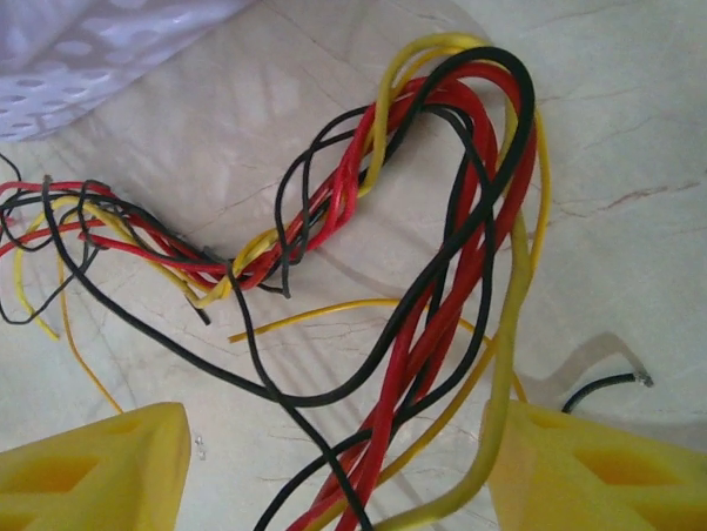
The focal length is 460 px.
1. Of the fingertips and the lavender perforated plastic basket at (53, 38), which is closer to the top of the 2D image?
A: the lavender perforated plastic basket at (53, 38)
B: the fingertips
A
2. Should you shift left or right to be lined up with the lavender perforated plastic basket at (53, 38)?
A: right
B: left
B
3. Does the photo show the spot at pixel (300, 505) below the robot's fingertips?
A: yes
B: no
A
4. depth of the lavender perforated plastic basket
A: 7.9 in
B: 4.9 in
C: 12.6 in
B
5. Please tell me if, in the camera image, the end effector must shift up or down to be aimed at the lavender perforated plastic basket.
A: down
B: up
B
